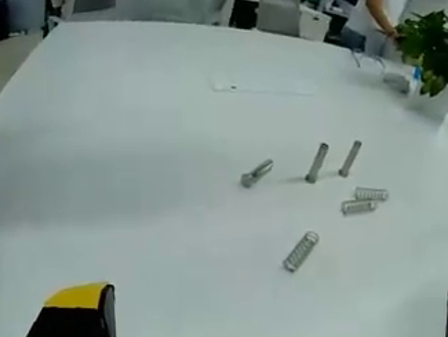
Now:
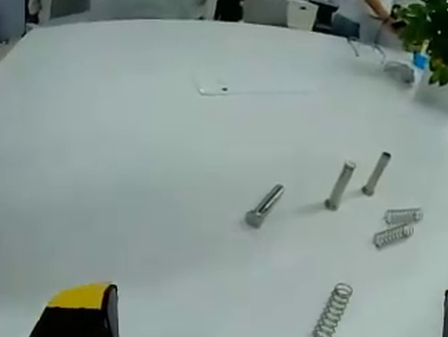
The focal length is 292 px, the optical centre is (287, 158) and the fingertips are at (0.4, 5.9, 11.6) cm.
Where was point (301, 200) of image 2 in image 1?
[286, 173]
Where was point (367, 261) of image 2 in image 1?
[334, 222]
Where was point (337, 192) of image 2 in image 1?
[314, 168]
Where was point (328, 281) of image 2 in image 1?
[299, 229]
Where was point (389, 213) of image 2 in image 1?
[358, 190]
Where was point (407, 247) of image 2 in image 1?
[371, 218]
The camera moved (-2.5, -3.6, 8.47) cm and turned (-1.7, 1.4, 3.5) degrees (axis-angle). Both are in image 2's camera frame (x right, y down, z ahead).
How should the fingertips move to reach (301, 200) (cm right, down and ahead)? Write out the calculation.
In image 1: (286, 173)
Lens distortion: small
With the camera's turn undone = (286, 173) rotated by (1.7, -1.4, -3.5) degrees = (280, 165)
Disparity in y = 165 - 200 = -35 px
Pixels from centre = 165 - 158 = 7 px
Depth = (focal length * move down - pixels from centre * move ahead) / disparity = (292 * (-3.6) - 7 * 8.47) / (-35) = (-1051.2 - 59.29) / (-35) = -1110.49 / (-35) = 31.7 cm
Right of the camera = (x - centre x) * depth / focal length = (301 - 287) * 31.7 / 292 = 1.5 cm
Down from the camera = (y - centre y) * depth / focal length = (200 - 158) * 31.7 / 292 = 4.6 cm
Offset = (right, down, depth) - fingertips = (1.5, 4.6, 31.7) - (0.4, 5.9, 11.6) = (1.1, -1.3, 20.1) cm
Between the fingers? no
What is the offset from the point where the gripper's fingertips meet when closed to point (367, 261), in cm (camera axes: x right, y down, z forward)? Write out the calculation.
In image 1: (334, 222)
Lens distortion: too large to triangulate
Depth ~ 26.2 cm
Right of the camera ~ 7.7 cm
Down from the camera ~ 10.0 cm
Offset = (right, down, depth) - fingertips = (7.7, 10.0, 26.2) - (0.4, 5.9, 11.6) = (7.3, 4.1, 14.6) cm
Between the fingers? no
